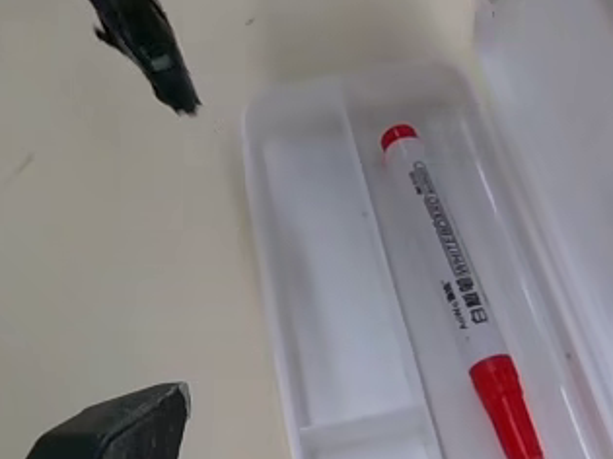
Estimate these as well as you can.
Tell which is farther away: the spot at pixel (602, 121) or the spot at pixel (337, 341).
Answer: Of the spot at pixel (602, 121) and the spot at pixel (337, 341), the one farther from the camera is the spot at pixel (337, 341).
What distance separates the spot at pixel (294, 251) from the camera?
Answer: The depth at the spot at pixel (294, 251) is 26.8 centimetres.
camera to the spot at pixel (407, 364) distance pls
Answer: The z-distance from the camera to the spot at pixel (407, 364) is 23.6 centimetres.
Between the spot at pixel (331, 35) and the spot at pixel (288, 395), what's closest to the camera?
Answer: Of the spot at pixel (331, 35) and the spot at pixel (288, 395), the one in front from the camera's view is the spot at pixel (288, 395).
